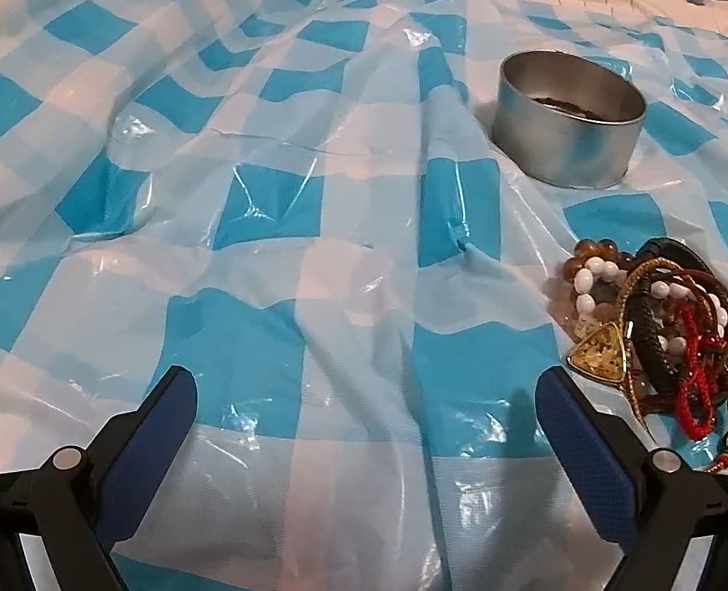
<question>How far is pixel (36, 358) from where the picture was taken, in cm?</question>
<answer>Somewhere near 11.7 centimeters.</answer>
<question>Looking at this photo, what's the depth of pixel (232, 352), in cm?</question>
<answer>Depth: 14.5 centimeters.</answer>
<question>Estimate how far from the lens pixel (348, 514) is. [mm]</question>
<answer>Roughly 112 millimeters from the viewpoint.</answer>
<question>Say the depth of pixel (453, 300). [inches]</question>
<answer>It's 6.4 inches away.</answer>
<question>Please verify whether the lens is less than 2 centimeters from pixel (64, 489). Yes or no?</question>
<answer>No.</answer>
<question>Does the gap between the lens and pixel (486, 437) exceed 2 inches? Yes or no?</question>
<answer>Yes.</answer>
